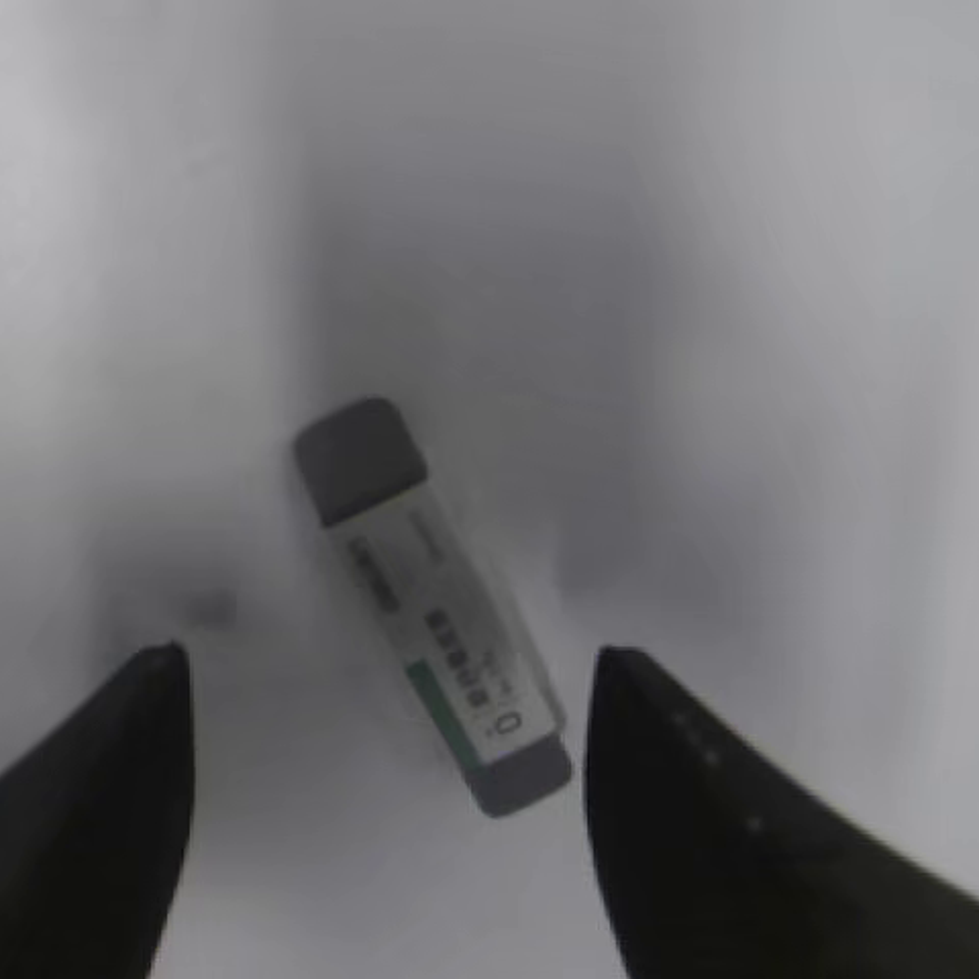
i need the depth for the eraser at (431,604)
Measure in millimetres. That's 137 millimetres.
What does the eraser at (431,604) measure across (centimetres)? Just about 1.6 centimetres.
